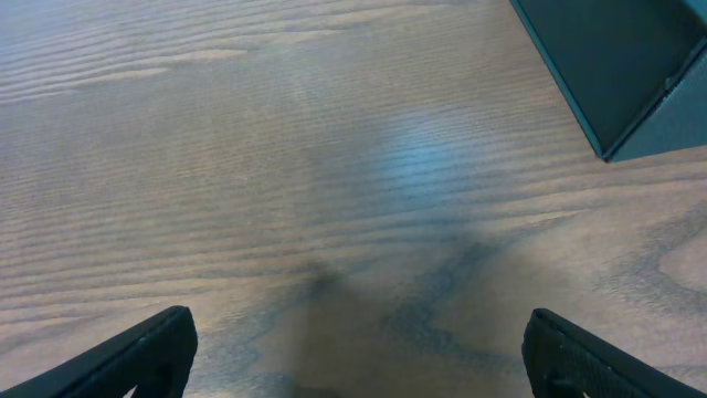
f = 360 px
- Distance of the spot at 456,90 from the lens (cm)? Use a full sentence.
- Looking through the camera, the spot at 456,90 is about 23.1 cm away.
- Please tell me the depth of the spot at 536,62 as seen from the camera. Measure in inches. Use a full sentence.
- The spot at 536,62 has a depth from the camera of 9.2 in.
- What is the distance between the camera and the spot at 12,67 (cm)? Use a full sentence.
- From the lens, the spot at 12,67 is about 29.9 cm away.
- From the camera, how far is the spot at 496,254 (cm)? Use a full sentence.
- The spot at 496,254 appears at a camera distance of 17.9 cm.
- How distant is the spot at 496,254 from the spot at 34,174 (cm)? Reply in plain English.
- Straight-line distance, the spot at 34,174 to the spot at 496,254: 29.9 cm.
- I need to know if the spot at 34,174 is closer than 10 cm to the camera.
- no
